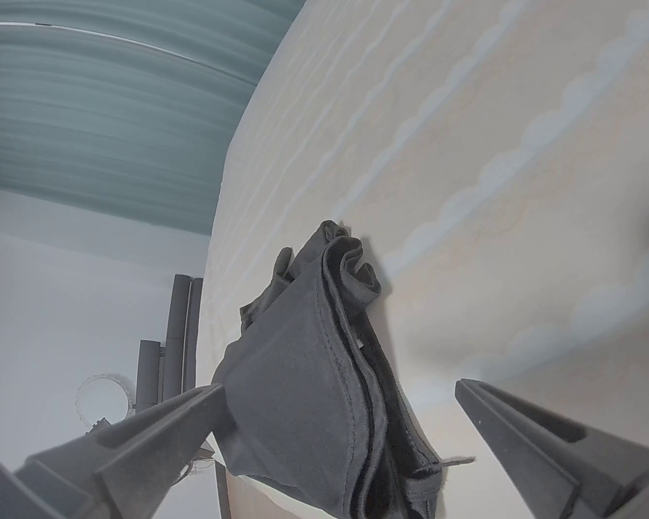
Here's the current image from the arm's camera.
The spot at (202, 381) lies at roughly 62.2 cm from the camera.
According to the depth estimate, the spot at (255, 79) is 132.7 cm from the camera.
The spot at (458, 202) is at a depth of 12.0 cm.
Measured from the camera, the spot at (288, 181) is 33.5 cm away.
